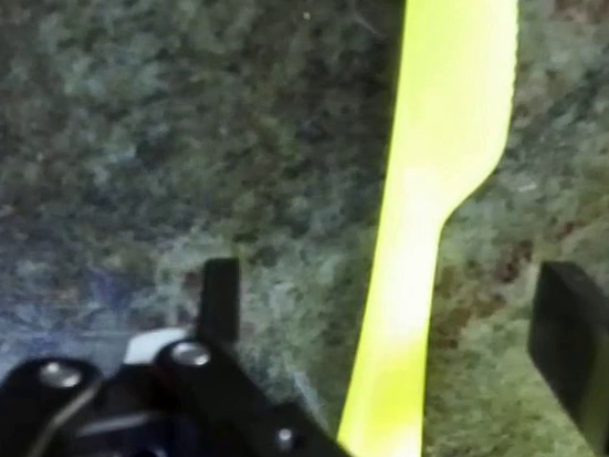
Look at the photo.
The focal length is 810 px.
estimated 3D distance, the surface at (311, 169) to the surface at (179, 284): 4 centimetres
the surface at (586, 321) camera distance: 14 centimetres
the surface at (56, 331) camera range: 17 centimetres
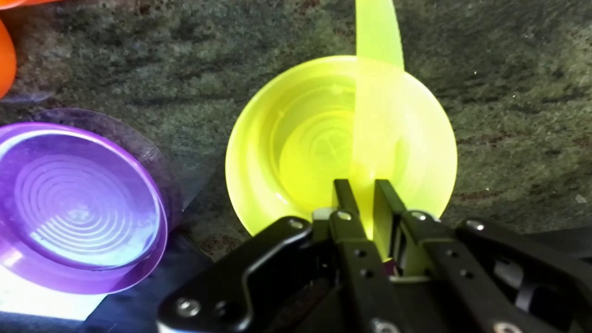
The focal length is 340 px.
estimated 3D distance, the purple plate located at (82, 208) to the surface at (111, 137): 8 centimetres
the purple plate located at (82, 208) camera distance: 33 centimetres
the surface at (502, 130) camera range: 31 centimetres
